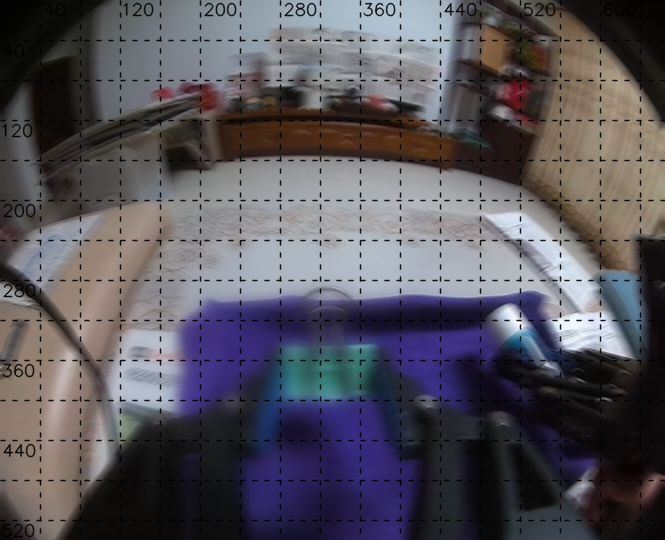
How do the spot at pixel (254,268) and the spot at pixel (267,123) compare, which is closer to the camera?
The spot at pixel (254,268).

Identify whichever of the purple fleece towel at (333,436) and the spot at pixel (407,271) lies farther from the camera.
The spot at pixel (407,271).

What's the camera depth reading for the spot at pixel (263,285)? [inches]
10.4 in.

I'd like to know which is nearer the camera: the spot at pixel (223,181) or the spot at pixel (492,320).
The spot at pixel (492,320).

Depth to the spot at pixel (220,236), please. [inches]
12.6 in.

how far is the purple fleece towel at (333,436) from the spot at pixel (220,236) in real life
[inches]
11.1 in.

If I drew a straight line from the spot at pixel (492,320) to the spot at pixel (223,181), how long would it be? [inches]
64.4 in.

